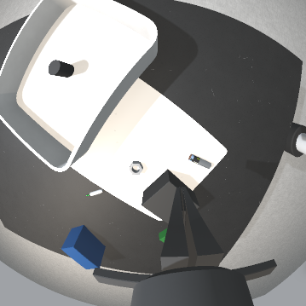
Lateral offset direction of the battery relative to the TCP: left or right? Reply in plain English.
Right, that's it.

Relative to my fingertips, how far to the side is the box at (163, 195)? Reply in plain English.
Roughly 2.1cm to the left for the box at (163, 195).

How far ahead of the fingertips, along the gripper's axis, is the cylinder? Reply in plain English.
That'd be 9.9cm.

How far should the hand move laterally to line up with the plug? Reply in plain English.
Roughly 18.5cm to the left.

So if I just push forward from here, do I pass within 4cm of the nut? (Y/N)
N.

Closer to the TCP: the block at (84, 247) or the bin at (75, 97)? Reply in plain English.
It's the bin that's closer.

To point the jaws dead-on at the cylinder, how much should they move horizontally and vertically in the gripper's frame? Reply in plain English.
That's 20.2cm to the left and 16.9cm up.

